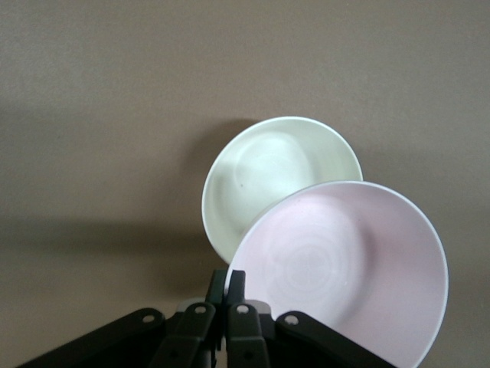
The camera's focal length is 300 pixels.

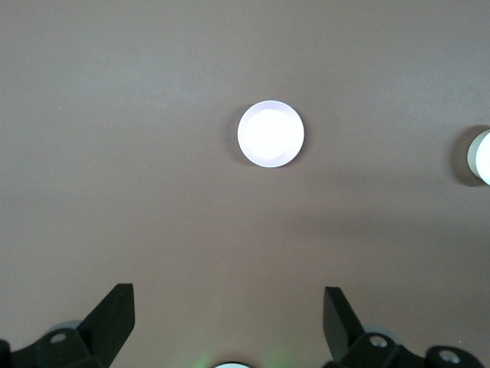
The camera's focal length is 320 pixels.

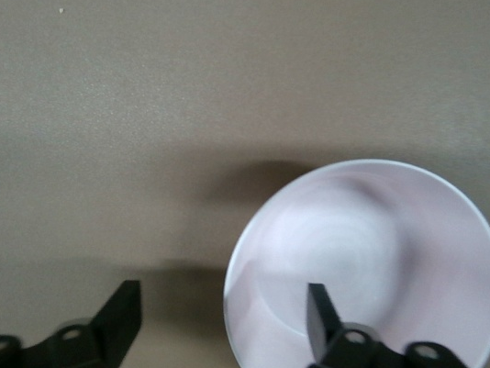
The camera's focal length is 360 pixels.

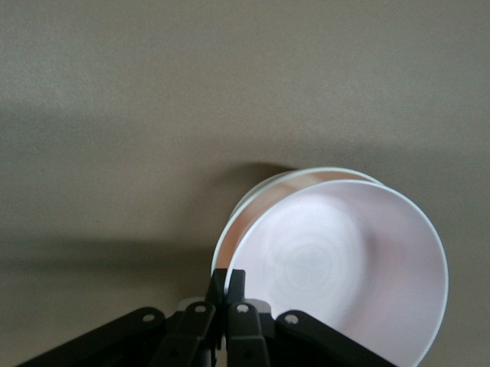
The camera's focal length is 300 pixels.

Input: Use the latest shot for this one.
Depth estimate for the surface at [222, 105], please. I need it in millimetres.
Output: 180 millimetres
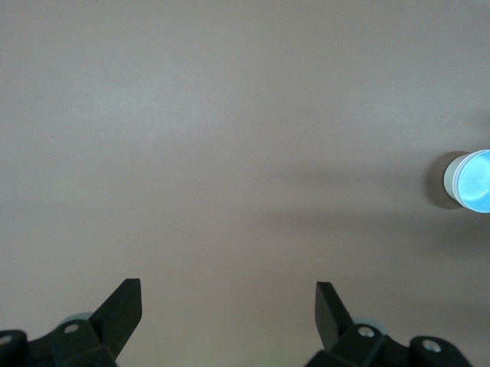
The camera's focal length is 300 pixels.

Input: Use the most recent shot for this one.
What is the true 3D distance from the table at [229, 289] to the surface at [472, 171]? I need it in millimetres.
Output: 548 millimetres
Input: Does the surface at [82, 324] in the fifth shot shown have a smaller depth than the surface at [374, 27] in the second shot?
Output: yep
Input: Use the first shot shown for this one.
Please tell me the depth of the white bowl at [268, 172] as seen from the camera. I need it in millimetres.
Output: 227 millimetres
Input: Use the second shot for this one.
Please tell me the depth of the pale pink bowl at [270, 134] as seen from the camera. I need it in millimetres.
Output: 615 millimetres
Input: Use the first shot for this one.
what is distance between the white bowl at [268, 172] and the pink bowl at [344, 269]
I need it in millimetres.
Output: 87 millimetres
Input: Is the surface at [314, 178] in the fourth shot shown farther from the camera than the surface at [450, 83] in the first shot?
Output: nope
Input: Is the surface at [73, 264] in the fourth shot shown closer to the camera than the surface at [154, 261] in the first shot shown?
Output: yep
